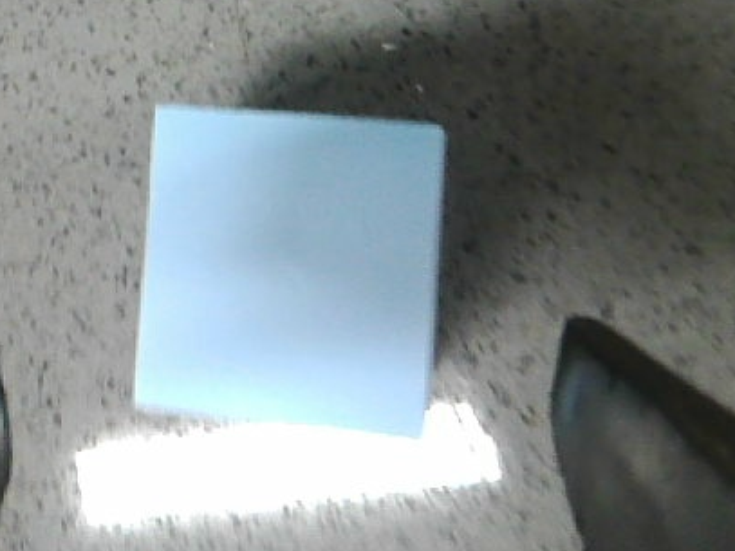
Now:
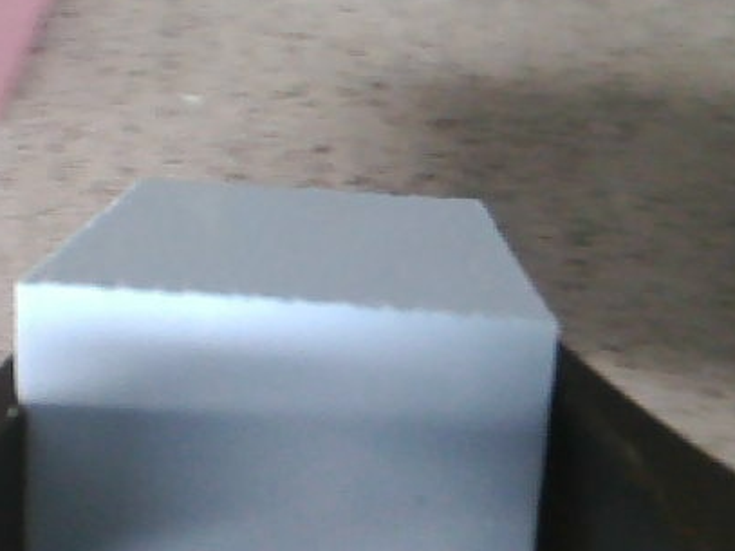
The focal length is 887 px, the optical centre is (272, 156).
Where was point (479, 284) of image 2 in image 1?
moved
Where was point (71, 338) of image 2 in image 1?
moved
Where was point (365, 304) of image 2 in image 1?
moved
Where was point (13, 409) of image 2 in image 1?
on the gripper
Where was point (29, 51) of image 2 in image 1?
out of view
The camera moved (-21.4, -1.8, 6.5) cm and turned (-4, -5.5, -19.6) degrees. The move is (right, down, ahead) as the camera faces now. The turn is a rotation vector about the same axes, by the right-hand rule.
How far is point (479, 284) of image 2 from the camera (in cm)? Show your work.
In image 1: it moved, so can't triangulate
Depth by eye ≈ 10.8 cm
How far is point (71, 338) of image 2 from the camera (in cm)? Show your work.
In image 1: it moved, so can't triangulate
Depth by eye ≈ 10.0 cm
